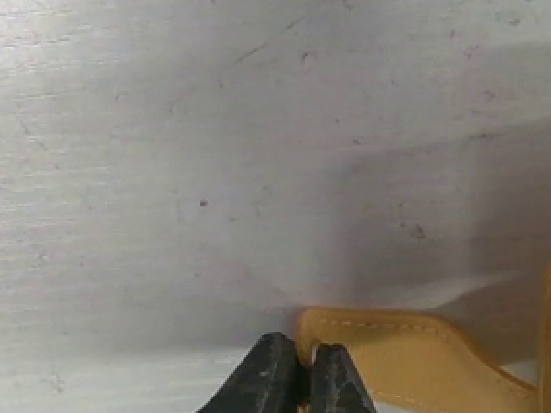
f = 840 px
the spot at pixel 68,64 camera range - 0.12 m
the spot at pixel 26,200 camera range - 0.14 m
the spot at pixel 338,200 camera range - 0.14 m
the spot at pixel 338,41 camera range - 0.12 m
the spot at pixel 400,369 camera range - 0.16 m
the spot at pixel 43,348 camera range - 0.15 m
